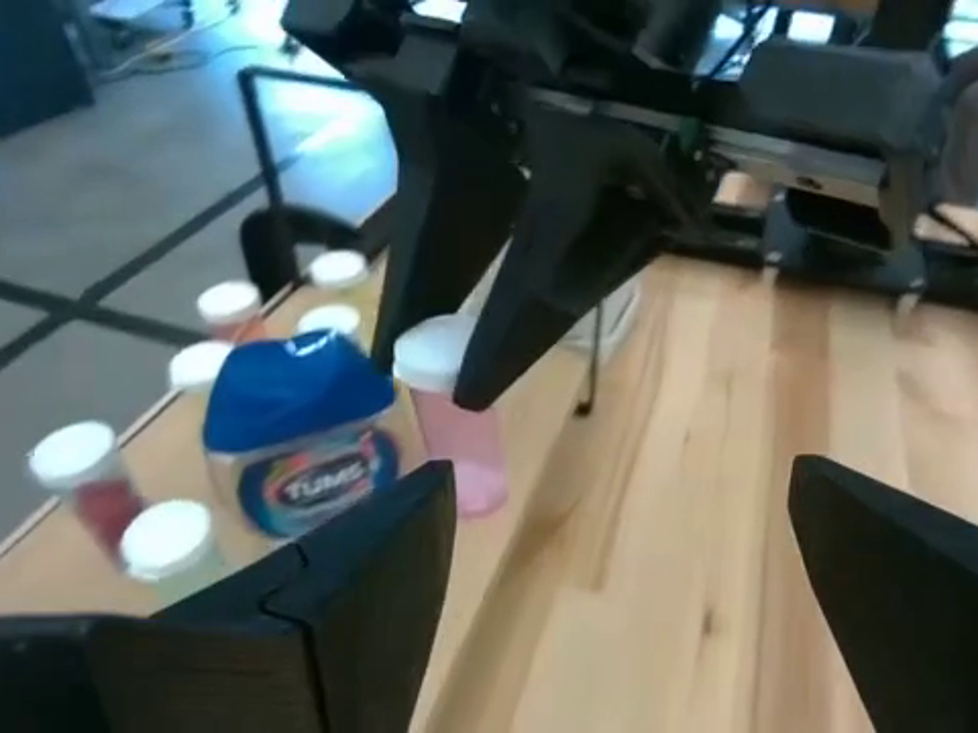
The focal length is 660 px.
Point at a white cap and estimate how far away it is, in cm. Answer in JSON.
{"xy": [430, 345], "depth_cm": 17.5}
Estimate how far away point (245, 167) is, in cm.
253.9
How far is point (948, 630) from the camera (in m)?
0.069
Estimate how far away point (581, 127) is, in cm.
14.2
